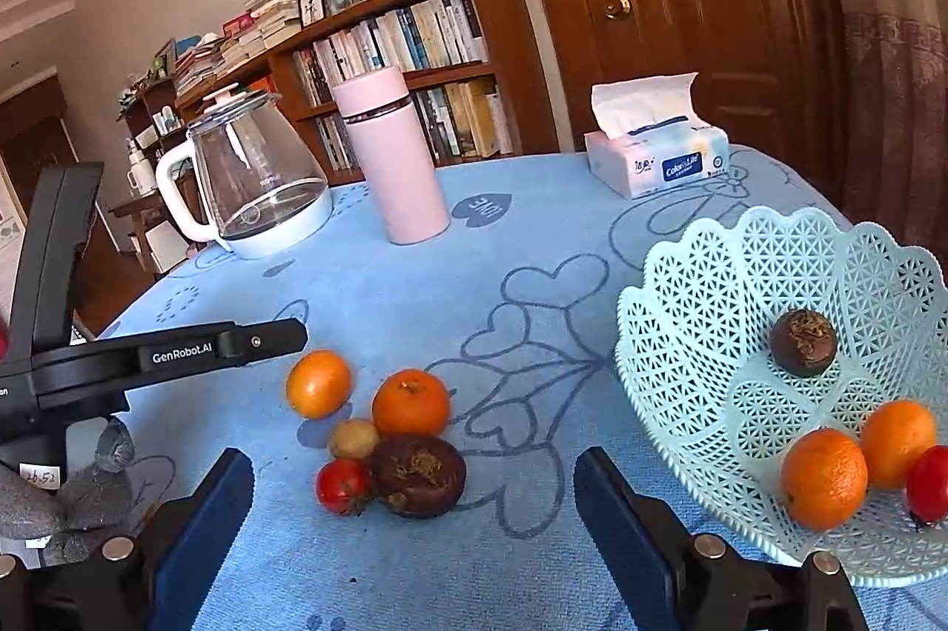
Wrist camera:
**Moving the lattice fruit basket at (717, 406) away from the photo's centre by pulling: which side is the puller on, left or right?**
right

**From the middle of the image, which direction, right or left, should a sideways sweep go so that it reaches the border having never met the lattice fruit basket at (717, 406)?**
left

